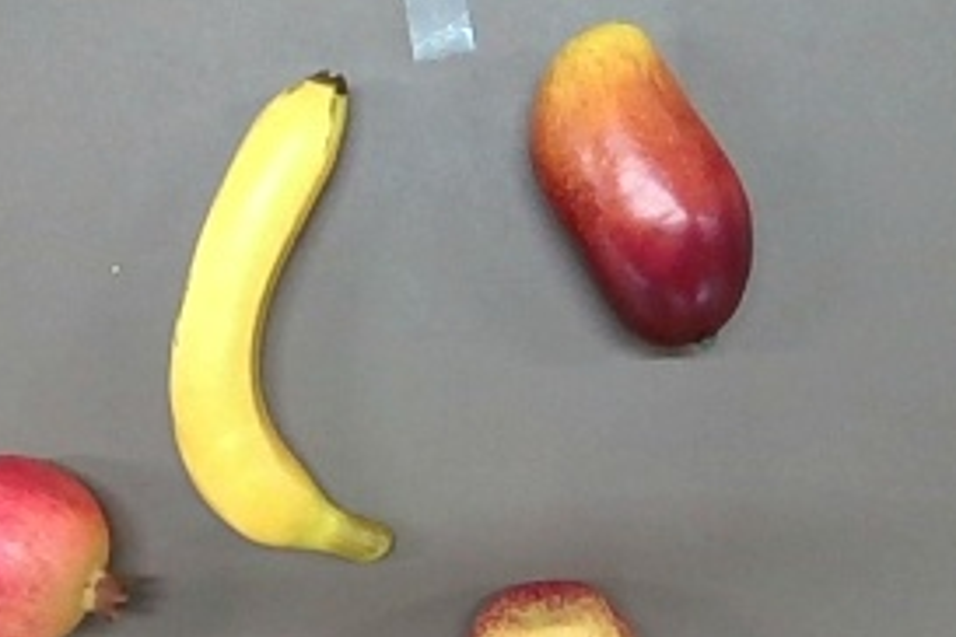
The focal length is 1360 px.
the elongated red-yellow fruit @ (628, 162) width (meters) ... 0.06
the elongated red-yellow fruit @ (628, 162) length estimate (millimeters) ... 117
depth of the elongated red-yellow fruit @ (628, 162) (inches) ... 19
